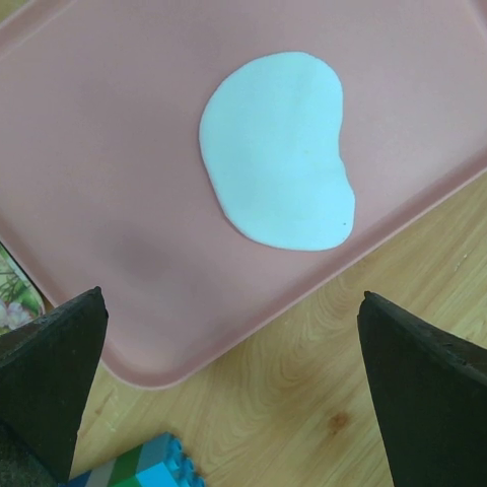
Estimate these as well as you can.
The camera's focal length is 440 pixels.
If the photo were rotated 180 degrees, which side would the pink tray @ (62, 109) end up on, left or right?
right
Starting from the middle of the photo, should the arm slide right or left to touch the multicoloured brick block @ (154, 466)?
left
